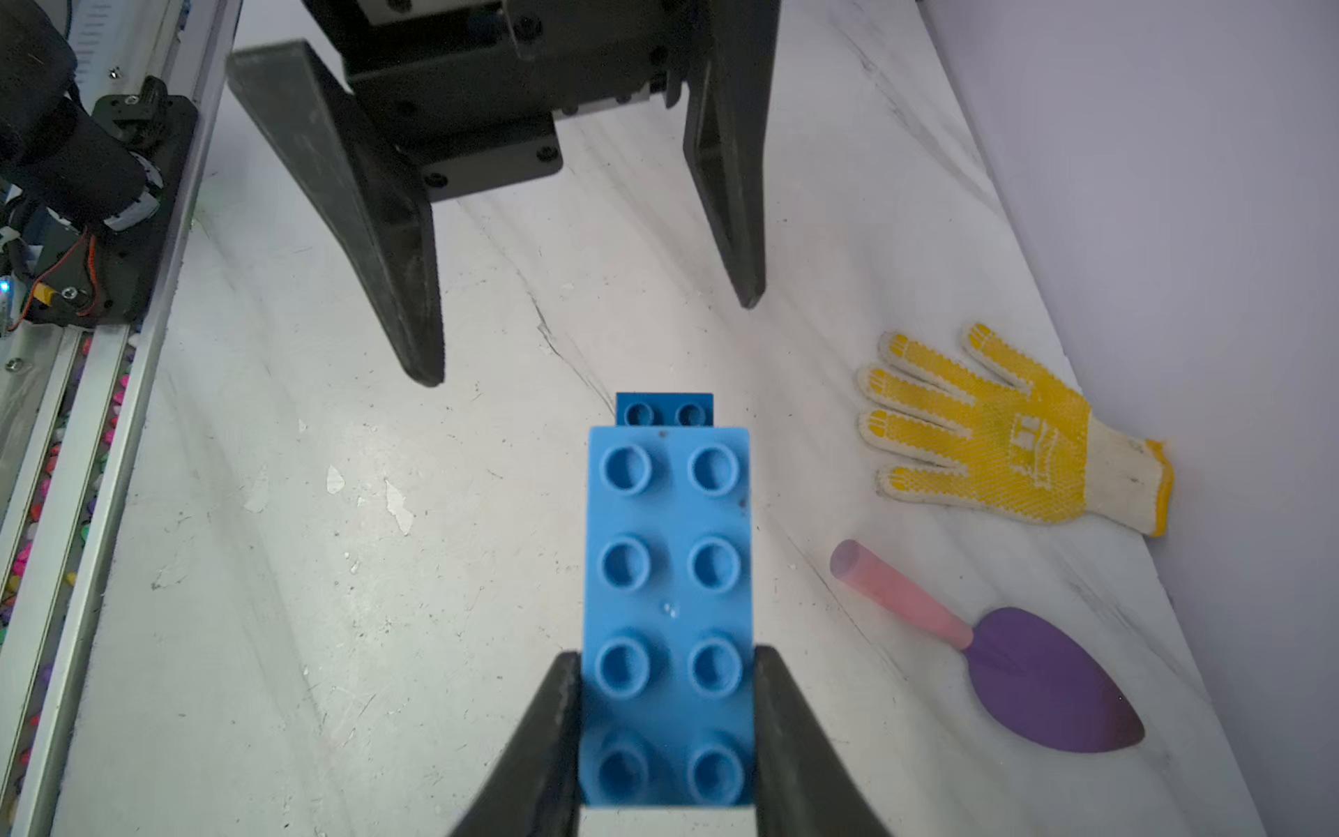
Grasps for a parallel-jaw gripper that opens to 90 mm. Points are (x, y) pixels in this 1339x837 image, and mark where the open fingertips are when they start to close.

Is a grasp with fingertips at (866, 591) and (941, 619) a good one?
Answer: No

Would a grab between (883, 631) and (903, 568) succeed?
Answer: Yes

